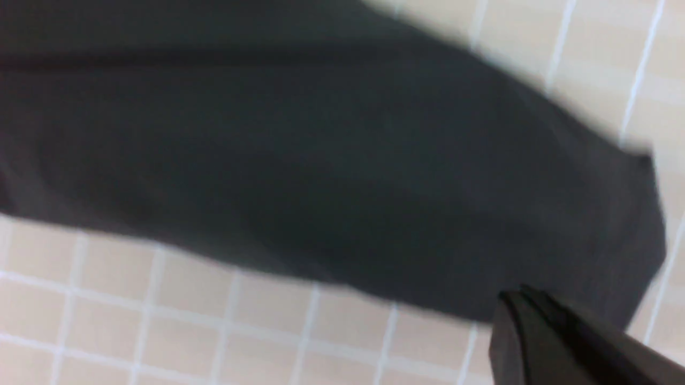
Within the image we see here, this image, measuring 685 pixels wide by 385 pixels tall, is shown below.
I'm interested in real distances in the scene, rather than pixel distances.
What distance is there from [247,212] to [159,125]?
69 millimetres

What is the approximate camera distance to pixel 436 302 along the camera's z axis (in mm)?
274

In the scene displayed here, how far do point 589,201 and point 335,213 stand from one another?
5.46 inches

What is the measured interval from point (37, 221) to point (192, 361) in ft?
0.40

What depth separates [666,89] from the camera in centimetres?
26.3

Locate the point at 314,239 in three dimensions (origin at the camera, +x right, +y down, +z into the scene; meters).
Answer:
(-0.021, 0.022, 0.275)

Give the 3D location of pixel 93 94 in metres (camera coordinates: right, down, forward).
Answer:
(-0.145, -0.060, 0.274)

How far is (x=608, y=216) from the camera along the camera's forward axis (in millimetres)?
265

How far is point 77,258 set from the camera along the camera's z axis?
284mm

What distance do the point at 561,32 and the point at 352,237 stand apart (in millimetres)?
160

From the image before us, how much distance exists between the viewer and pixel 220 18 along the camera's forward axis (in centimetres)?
26.9

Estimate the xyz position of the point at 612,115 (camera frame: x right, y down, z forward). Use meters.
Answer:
(0.141, -0.046, 0.264)

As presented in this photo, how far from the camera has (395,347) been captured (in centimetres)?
27.7

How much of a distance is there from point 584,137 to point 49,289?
316 millimetres

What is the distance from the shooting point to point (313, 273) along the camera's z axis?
27.6cm

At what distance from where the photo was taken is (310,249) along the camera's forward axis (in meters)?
0.28

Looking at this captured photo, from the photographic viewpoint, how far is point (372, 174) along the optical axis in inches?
10.67

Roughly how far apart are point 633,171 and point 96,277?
0.31 meters
